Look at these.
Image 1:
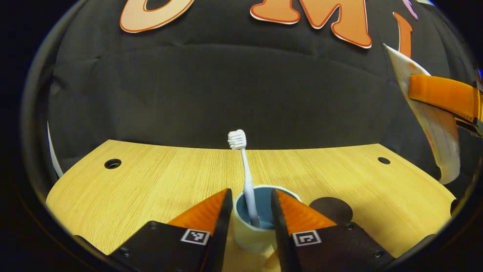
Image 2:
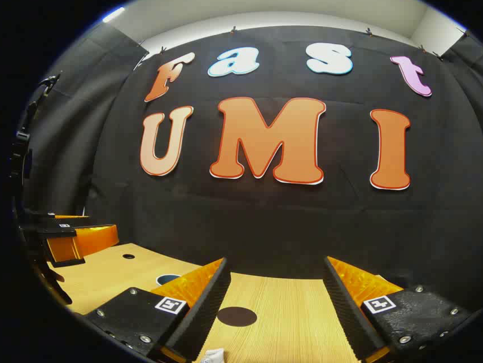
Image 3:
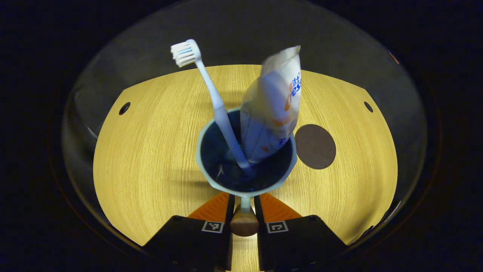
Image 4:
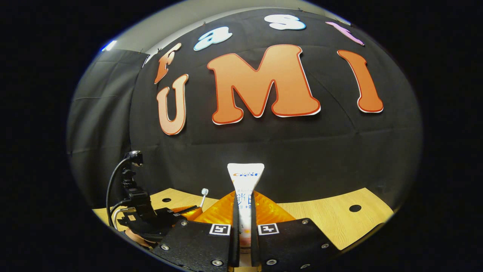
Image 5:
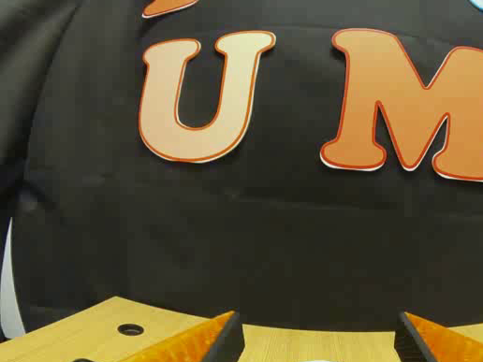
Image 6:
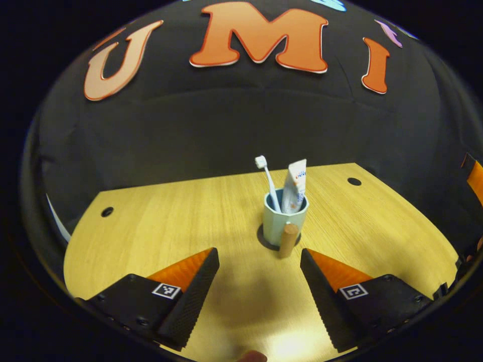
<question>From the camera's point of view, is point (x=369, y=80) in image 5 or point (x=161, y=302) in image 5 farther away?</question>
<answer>Point (x=161, y=302) in image 5</answer>
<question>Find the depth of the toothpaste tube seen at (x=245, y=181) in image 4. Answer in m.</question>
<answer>About 0.149 m</answer>
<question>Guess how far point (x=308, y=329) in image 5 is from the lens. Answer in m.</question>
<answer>About 0.550 m</answer>
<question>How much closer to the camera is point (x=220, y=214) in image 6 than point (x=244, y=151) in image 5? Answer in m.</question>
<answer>0.167 m</answer>
